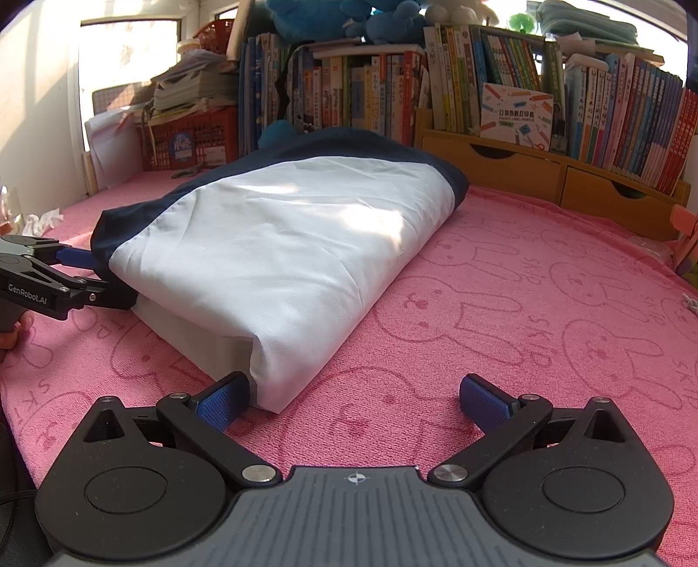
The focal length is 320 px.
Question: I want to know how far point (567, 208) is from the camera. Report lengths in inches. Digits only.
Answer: 16.8

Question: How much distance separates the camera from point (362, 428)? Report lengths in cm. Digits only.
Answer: 13.9

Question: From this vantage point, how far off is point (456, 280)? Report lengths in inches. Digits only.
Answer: 9.8

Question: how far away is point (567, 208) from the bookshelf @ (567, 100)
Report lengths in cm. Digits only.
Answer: 18.9

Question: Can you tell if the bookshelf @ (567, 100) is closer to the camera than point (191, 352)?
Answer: no

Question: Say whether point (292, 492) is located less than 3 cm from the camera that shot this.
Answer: no

